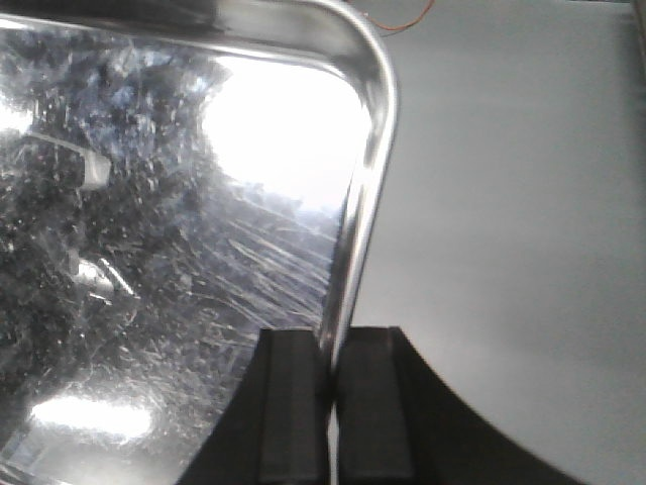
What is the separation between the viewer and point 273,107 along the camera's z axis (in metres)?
0.172

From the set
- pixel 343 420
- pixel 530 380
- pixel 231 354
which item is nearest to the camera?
pixel 343 420

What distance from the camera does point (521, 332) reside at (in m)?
1.230

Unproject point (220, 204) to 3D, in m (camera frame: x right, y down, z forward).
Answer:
(-0.034, -0.007, 0.169)

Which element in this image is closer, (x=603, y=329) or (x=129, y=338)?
(x=129, y=338)

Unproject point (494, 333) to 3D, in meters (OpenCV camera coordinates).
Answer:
(0.427, 0.268, 1.239)

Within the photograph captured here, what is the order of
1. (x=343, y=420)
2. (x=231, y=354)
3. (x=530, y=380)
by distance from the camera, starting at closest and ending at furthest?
(x=343, y=420), (x=231, y=354), (x=530, y=380)

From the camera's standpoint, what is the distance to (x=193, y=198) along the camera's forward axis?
0.562 feet

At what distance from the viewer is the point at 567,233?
1.279 metres

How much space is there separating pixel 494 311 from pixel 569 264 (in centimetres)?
21.4

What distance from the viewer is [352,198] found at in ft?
0.530

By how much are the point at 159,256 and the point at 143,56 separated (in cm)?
7.3

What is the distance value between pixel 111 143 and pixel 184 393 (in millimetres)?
90

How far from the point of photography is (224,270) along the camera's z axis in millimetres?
165

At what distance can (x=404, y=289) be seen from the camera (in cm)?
130.9

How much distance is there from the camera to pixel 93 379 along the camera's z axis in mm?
168

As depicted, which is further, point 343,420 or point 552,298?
point 552,298

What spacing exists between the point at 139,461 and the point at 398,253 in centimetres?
121.9

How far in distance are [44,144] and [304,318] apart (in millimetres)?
116

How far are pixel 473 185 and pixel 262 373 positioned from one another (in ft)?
4.323

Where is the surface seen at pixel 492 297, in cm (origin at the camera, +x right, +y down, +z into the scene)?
(42.7, 18.0, 125.3)

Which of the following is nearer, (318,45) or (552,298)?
(318,45)

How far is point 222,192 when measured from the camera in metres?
0.170
